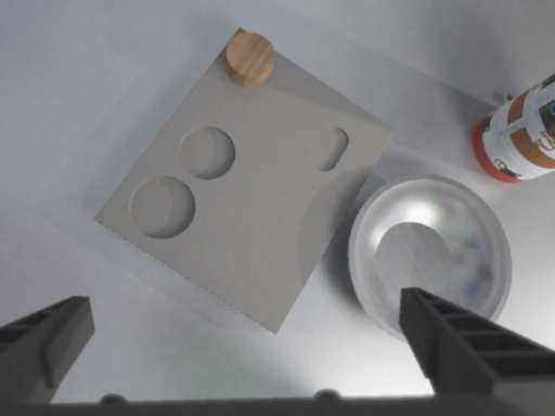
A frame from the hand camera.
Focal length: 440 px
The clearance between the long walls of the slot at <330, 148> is 0.9 in.
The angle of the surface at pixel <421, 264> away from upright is 90 degrees.
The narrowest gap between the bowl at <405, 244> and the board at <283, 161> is 0.4 in.
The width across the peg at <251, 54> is 1.5 in.
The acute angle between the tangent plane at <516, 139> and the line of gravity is 0 degrees.
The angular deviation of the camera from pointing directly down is 15 degrees.
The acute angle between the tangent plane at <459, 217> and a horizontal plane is 41 degrees.
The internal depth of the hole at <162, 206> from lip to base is 0.3 in.
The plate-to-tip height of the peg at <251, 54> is 0.8 in.
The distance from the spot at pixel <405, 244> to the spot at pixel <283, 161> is 4.9 in.
